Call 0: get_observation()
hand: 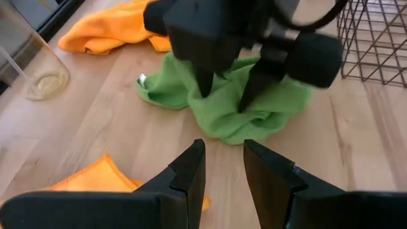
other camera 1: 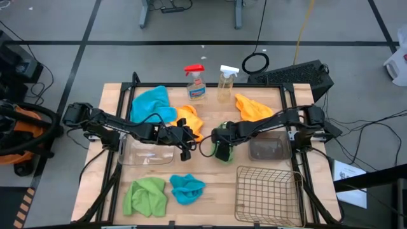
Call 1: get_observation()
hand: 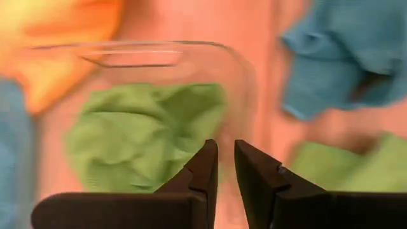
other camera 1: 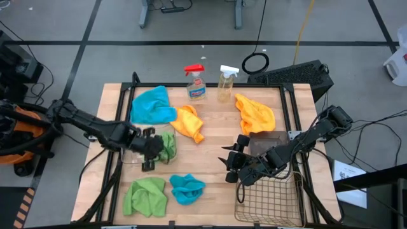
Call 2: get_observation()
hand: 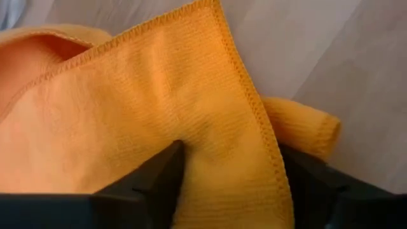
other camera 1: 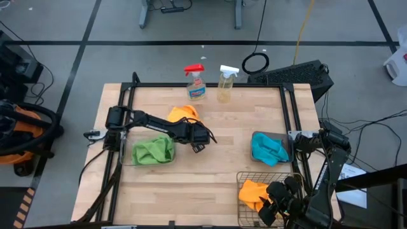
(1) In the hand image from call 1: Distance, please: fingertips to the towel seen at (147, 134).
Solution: 92 millimetres.
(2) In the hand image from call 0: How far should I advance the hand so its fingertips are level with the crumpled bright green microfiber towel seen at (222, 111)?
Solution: 126 millimetres.
